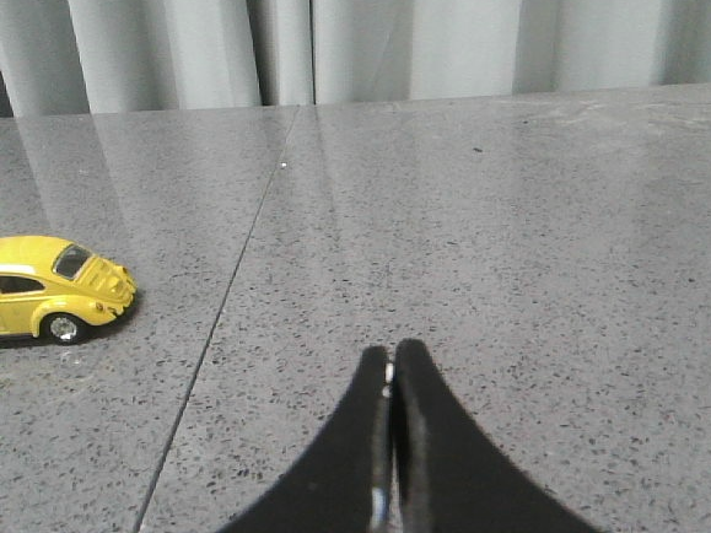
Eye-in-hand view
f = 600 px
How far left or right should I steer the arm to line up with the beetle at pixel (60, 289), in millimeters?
left 151 millimeters
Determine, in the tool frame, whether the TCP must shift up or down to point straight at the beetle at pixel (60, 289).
down
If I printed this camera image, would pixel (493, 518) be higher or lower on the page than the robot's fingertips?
lower
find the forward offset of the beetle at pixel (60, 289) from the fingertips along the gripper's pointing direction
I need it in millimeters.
approximately 146 millimeters
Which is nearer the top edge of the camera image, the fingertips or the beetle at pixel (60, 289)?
the beetle at pixel (60, 289)
